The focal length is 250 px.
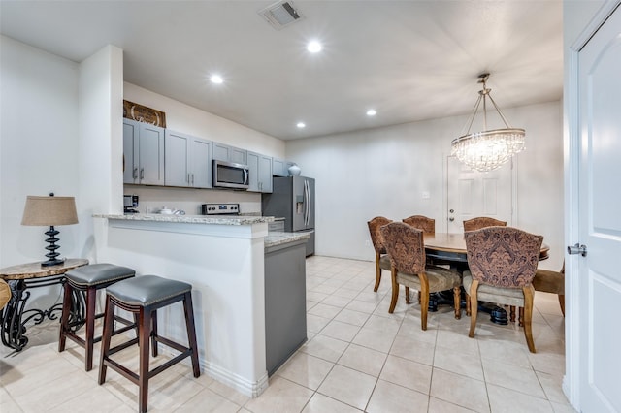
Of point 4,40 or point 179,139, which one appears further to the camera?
point 179,139

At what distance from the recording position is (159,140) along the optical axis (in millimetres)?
3100

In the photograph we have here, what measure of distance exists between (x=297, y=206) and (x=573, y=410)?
4183mm

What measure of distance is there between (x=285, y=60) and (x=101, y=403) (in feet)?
10.1

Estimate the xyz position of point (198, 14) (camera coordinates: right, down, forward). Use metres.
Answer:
(-0.89, -1.52, 1.95)

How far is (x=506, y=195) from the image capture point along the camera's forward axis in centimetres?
396

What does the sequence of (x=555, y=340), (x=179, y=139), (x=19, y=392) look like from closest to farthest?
(x=19, y=392) → (x=555, y=340) → (x=179, y=139)

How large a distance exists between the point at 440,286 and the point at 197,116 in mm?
4075

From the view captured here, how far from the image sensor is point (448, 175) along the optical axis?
435 cm

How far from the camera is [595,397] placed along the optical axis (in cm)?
124

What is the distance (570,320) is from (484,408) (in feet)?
2.33

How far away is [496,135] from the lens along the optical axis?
277 centimetres

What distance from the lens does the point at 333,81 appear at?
10.1 feet

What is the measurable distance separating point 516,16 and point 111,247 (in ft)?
13.1

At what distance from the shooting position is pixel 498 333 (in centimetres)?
228

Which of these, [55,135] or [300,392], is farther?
[55,135]

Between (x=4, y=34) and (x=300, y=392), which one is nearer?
(x=300, y=392)

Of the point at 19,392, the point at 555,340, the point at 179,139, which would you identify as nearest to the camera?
the point at 19,392

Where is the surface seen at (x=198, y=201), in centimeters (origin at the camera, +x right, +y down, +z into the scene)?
(-181, -9, 398)

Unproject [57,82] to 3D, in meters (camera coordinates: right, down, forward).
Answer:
(-2.57, -1.26, 2.51)

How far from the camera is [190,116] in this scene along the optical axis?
12.6ft

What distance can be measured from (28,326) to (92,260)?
76 cm

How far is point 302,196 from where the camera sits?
516cm
